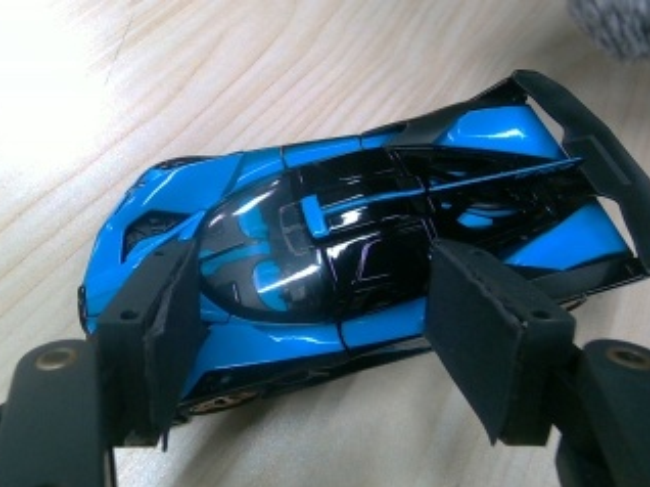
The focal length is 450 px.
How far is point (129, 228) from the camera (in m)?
0.104
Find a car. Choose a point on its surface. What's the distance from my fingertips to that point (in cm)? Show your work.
Where the fingertips would meet: pixel (310, 275), depth ~ 11.4 cm
Car: pixel (311, 219), depth ~ 9.3 cm
Ahead = object depth - fingertip depth = 9.3 - 11.4 = -2.1 cm
Right of the fingertips ~ -0.1 cm
Down from the fingertips ~ -1.3 cm
Straight-line distance = sqrt(ahead**2 + right**2 + down**2) = sqrt((-2.1)**2 + (-0.1)**2 + (-1.3)**2) = 2.5 cm
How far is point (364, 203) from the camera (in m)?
0.094
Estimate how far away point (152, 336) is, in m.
0.068
